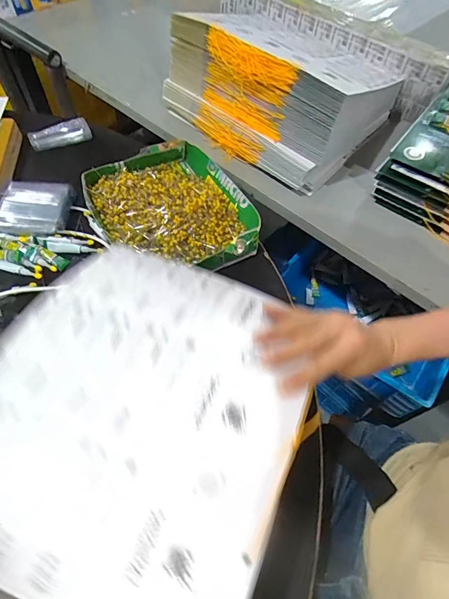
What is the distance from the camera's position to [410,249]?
1.956 feet

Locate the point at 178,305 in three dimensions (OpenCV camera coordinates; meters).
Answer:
(-0.047, 0.006, 0.380)

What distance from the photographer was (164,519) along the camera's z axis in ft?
0.938

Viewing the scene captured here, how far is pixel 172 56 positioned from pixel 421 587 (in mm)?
821

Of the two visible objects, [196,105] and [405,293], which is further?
[196,105]

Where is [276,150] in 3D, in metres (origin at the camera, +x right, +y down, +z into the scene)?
(0.088, -0.255, 0.636)

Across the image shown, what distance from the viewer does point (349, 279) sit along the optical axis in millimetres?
908

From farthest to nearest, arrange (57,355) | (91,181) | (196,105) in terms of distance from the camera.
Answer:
1. (196,105)
2. (91,181)
3. (57,355)

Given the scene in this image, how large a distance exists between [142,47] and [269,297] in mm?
1091

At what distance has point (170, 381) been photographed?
0.330 m

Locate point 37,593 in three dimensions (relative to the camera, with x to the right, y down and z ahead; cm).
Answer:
(-13.1, 20.6, 26.1)

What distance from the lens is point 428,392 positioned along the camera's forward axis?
657 mm

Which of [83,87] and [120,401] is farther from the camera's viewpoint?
[83,87]

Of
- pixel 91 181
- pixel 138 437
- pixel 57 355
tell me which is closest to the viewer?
pixel 138 437

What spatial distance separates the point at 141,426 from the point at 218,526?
0.322 ft

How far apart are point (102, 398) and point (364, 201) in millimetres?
544

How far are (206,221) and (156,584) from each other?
457 millimetres

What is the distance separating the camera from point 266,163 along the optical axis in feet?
2.140

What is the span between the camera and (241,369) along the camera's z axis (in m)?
0.333

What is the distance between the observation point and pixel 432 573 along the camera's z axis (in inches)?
8.28

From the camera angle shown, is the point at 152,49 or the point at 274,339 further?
the point at 152,49

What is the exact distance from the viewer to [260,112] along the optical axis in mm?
638

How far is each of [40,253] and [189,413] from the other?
38.2 cm
